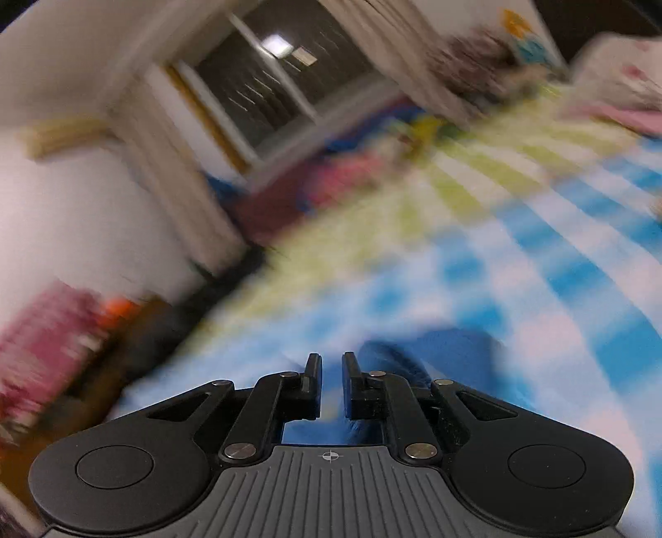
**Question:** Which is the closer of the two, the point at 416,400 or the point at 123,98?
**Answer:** The point at 416,400.

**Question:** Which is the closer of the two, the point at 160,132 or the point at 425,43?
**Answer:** The point at 425,43.

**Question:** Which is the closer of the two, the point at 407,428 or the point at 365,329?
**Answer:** The point at 407,428.

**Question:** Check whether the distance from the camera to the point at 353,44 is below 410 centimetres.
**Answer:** Yes.

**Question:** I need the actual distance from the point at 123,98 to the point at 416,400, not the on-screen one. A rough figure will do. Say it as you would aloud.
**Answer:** Three hundred fourteen centimetres.

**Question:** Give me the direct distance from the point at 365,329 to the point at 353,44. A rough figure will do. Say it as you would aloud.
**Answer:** Two hundred thirty-two centimetres.

